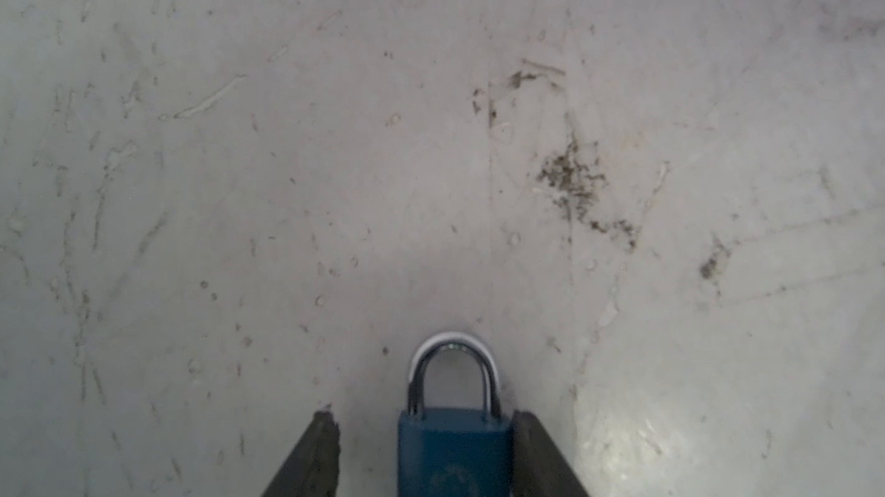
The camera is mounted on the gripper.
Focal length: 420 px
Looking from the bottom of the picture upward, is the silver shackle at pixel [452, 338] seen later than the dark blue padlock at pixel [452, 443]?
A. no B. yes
B
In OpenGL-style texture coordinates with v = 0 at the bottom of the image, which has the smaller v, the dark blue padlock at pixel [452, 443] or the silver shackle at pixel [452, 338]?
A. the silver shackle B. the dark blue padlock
B
